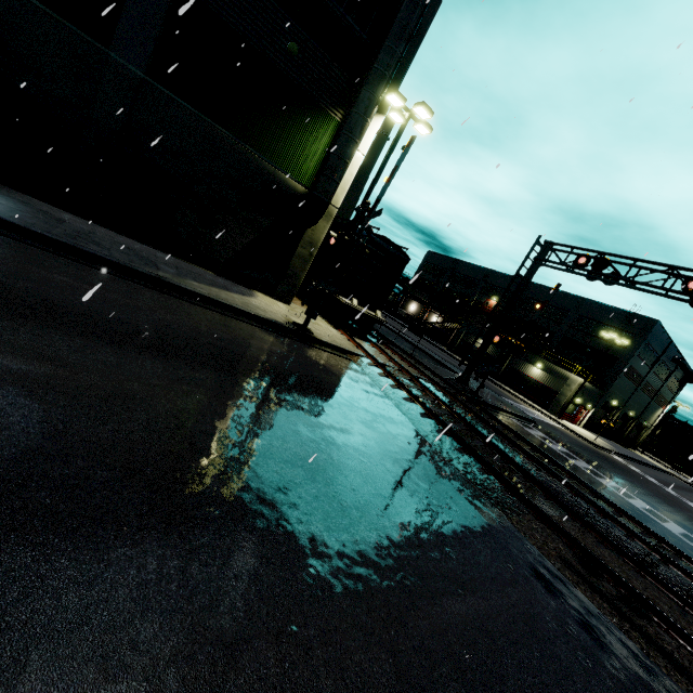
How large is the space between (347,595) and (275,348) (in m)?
7.37

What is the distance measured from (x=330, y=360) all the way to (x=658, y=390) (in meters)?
59.4

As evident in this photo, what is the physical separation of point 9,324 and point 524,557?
29.6 ft

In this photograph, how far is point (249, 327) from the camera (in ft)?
35.4

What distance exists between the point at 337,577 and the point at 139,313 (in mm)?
6620

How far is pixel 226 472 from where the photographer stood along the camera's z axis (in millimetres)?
4348

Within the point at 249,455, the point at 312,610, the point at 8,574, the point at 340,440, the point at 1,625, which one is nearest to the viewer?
the point at 1,625

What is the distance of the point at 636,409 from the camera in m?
49.2

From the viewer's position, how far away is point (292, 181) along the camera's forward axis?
570 inches

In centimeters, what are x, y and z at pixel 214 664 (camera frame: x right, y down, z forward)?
(-94, 228, 248)

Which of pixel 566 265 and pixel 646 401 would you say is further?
pixel 646 401

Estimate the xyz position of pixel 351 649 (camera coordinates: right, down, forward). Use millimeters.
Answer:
(43, 2694, 3084)

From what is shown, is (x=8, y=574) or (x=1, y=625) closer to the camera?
(x=1, y=625)

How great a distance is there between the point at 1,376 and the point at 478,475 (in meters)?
9.07

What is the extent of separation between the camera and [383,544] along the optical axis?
4.61 meters

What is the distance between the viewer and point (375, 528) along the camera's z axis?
480 cm

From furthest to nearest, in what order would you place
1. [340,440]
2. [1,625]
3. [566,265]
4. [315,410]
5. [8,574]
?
[566,265]
[315,410]
[340,440]
[8,574]
[1,625]

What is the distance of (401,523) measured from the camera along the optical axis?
17.2ft

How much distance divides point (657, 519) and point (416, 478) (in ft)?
52.5

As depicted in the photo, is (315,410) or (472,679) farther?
(315,410)

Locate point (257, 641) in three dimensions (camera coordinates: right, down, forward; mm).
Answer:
(-711, 2348, 2758)

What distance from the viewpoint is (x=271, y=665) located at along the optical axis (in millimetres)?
2654

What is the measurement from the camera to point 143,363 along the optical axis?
573cm
